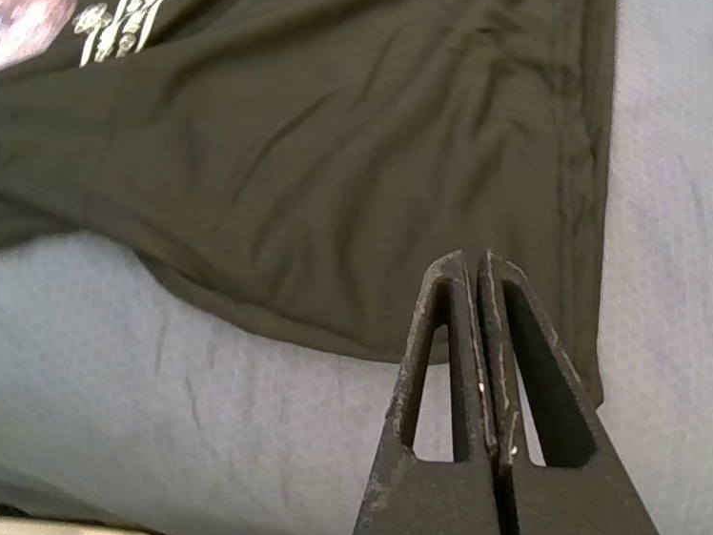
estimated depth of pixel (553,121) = 13.9 in
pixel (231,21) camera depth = 15.4 in
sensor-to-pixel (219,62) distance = 14.8 in
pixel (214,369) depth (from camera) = 12.3 in
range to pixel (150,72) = 14.5 in
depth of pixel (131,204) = 13.1 in
